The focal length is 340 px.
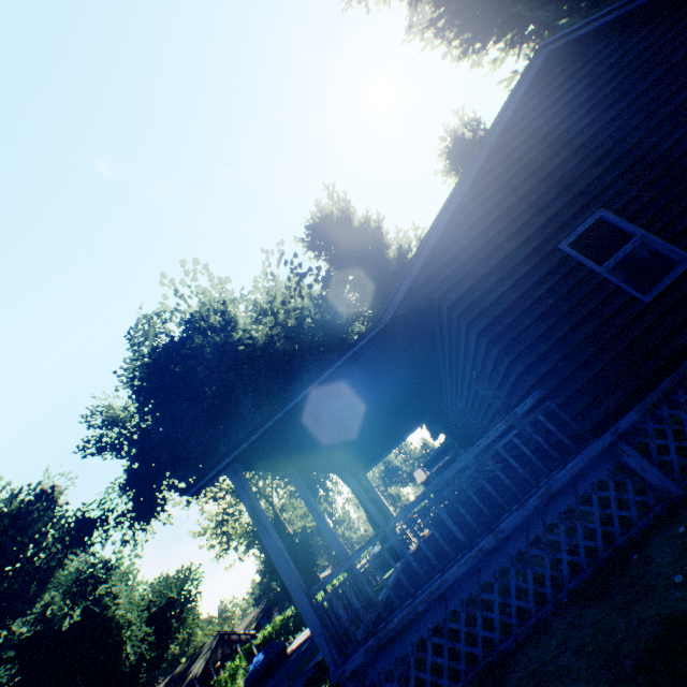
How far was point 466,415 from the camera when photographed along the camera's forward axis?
13258mm

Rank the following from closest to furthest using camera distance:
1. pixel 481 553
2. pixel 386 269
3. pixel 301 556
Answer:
pixel 481 553, pixel 386 269, pixel 301 556

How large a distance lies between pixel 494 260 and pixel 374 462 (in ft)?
38.6

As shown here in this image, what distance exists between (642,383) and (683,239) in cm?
252

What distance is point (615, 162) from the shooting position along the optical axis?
6.22 m

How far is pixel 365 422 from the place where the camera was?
32.7 feet

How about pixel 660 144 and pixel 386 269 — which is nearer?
pixel 660 144

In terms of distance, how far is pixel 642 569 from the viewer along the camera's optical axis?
3.82 m

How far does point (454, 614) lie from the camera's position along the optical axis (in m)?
7.03

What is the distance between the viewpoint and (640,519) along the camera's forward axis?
464 centimetres

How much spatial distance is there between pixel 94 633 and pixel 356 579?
54130mm

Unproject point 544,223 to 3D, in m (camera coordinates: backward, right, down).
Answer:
(-6.21, 3.64, -2.16)

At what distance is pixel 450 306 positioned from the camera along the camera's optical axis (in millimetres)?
6176

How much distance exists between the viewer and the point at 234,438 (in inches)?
891

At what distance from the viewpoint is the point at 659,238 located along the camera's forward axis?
18.2 ft

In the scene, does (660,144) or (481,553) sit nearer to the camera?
(481,553)

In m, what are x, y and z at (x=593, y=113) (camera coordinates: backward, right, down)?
(-6.71, 4.87, -4.50)

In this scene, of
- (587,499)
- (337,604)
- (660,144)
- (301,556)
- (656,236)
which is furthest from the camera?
(301,556)

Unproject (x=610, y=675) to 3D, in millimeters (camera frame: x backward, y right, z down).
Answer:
(-2939, 2283, 2843)

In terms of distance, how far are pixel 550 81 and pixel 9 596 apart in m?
40.7

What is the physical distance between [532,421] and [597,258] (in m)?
9.63

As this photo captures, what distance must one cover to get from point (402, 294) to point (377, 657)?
5392 mm

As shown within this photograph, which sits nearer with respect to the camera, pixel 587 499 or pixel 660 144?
pixel 660 144
